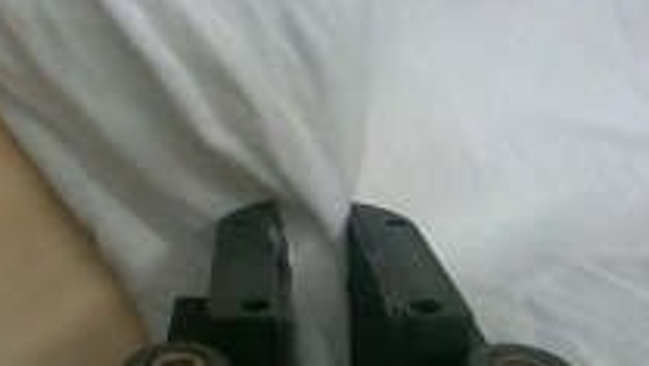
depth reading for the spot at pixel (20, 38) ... 0.104 m
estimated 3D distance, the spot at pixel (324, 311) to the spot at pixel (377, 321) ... 0.014 m
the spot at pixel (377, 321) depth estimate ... 0.081 m
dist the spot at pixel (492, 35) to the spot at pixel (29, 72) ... 0.098 m
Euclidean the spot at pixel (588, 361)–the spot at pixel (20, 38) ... 0.100 m
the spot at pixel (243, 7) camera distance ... 0.115 m
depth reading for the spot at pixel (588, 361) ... 0.102 m
